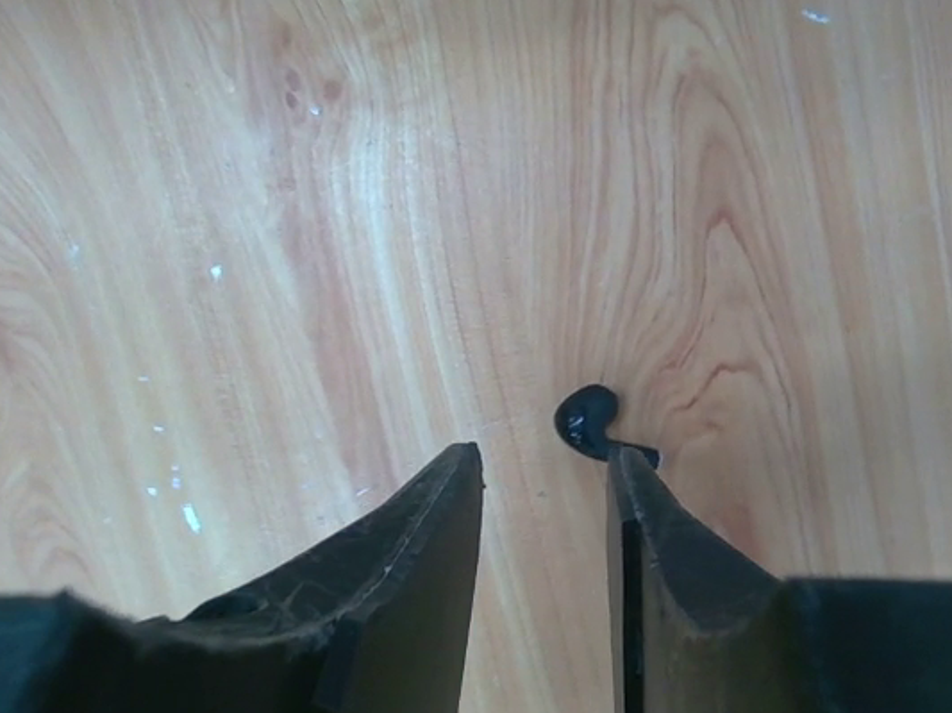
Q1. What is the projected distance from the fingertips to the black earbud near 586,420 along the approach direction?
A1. 43 mm.

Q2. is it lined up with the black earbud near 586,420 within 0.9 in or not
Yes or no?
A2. No.

